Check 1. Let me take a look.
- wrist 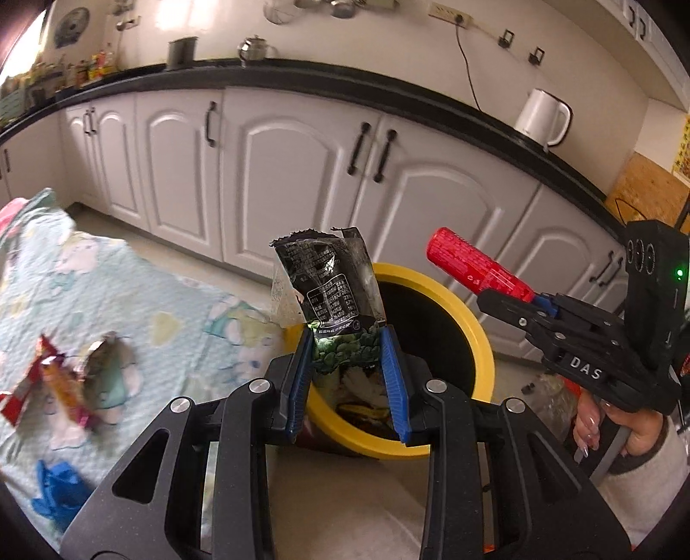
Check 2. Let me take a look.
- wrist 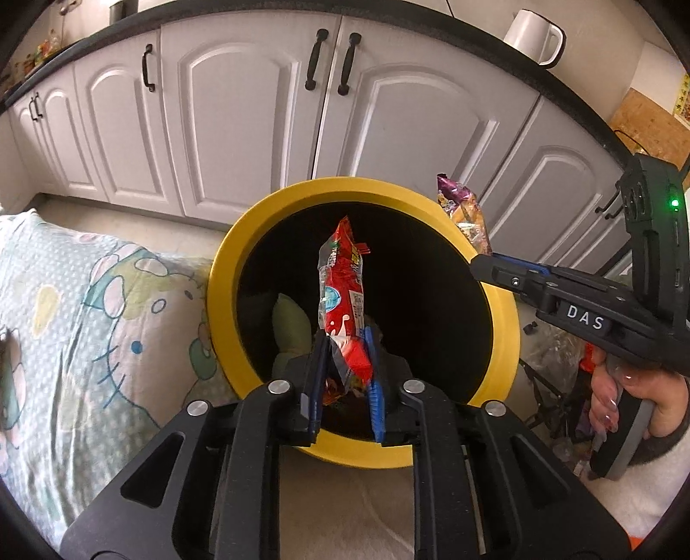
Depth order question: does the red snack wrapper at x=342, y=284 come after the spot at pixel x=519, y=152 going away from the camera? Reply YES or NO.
NO.

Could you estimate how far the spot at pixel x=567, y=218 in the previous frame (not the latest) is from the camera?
Roughly 482 mm from the viewpoint.

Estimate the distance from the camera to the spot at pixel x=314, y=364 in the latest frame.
Roughly 91 mm from the viewpoint.

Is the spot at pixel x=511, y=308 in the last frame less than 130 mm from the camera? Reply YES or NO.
NO.

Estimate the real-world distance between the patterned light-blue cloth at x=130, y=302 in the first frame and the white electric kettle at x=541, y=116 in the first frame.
Close to 1139 mm.

